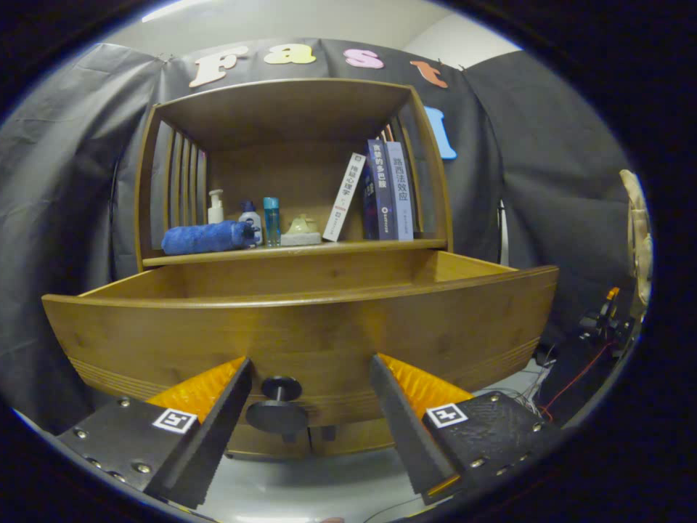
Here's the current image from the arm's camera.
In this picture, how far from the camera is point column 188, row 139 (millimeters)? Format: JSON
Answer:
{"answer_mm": 446}
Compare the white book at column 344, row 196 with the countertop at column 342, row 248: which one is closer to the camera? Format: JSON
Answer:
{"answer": "countertop"}
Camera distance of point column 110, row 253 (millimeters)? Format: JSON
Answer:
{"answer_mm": 494}
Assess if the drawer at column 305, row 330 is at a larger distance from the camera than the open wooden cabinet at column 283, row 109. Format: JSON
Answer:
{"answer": false}
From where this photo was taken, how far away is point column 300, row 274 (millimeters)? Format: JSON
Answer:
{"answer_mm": 442}
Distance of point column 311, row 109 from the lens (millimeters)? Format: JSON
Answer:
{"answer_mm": 452}
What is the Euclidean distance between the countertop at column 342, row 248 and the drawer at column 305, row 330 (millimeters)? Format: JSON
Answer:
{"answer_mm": 243}
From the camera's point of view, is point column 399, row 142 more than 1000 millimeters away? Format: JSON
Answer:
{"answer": false}
